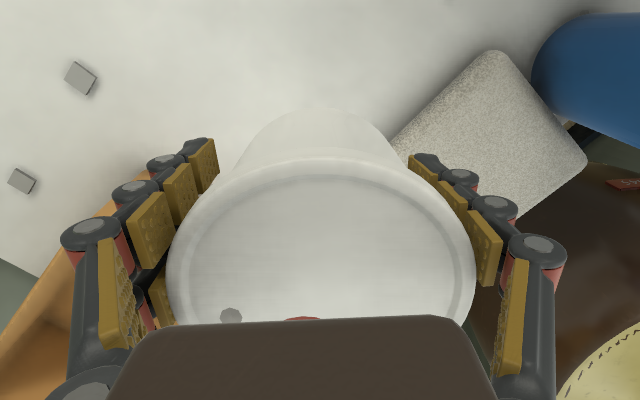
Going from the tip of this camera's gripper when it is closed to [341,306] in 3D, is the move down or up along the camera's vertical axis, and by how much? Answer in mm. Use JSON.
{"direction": "down", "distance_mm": 44}

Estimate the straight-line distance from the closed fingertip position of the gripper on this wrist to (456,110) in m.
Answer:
0.245

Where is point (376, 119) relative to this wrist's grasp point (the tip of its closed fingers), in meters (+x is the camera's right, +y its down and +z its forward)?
(0.065, -0.084, 0.228)

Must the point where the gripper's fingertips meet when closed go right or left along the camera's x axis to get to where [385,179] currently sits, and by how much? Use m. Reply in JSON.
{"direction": "right", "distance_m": 0.019}

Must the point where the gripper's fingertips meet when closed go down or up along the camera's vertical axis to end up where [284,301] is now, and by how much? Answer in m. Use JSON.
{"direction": "down", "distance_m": 0.042}

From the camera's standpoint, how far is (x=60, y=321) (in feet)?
1.741

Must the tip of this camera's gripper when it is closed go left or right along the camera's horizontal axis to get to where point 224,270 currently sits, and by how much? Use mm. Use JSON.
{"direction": "left", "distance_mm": 30}

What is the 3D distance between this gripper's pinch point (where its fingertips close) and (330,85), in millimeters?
240

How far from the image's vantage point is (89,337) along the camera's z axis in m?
0.066

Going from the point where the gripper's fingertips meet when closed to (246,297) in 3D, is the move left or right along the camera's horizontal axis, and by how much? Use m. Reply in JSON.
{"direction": "left", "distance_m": 0.024}

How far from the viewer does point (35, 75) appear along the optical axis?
1.215 feet

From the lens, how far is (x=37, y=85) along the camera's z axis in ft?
1.230

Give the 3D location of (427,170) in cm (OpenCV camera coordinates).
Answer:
(4.7, -1.3, 15.5)

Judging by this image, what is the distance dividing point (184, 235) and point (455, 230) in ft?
0.269

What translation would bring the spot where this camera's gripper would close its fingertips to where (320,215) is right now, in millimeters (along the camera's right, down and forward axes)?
(1, 12, -63)

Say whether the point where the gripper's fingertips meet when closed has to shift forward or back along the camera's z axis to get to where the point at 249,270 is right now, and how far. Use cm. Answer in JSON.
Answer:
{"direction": "back", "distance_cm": 5.4}

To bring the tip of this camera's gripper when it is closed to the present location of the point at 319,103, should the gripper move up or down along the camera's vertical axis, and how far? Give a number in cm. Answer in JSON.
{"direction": "up", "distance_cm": 9.9}

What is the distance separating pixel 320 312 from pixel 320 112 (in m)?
0.091

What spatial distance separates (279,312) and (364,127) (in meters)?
0.087

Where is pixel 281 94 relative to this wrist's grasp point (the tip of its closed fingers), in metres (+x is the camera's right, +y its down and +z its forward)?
(-0.041, -0.108, 0.214)
